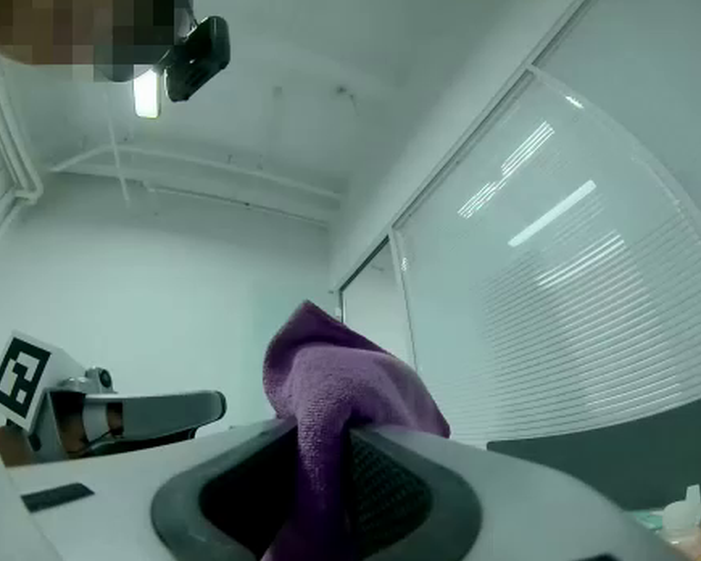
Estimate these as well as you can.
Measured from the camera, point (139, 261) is 1.8m away.
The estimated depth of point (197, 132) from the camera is 2.0m.
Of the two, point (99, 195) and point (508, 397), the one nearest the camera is point (508, 397).
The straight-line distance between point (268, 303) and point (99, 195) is 2.3m.
